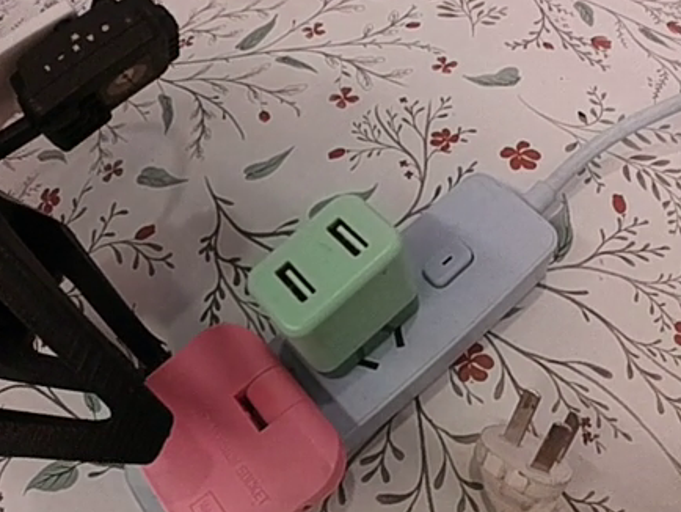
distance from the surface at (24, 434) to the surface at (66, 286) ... 16 centimeters
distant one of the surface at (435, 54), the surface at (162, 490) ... The surface at (435, 54)
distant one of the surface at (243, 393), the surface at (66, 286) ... The surface at (66, 286)
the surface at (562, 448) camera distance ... 14 centimeters
